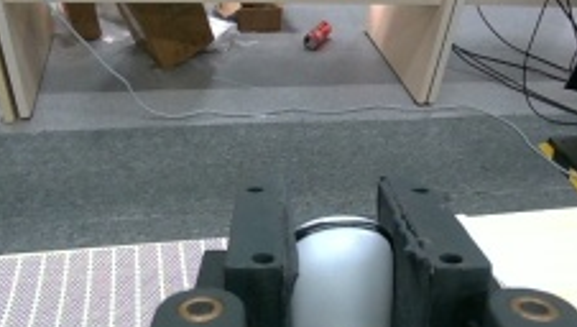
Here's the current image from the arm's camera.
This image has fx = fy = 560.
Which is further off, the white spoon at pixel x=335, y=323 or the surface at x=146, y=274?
The more distant is the surface at x=146, y=274.
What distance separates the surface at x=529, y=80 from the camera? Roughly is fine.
194 centimetres.
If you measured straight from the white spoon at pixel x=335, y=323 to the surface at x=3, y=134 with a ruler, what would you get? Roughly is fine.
Approximately 161 centimetres.
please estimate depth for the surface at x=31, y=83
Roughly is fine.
The surface at x=31, y=83 sits about 159 centimetres away.
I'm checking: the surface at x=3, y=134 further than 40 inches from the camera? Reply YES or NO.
YES.
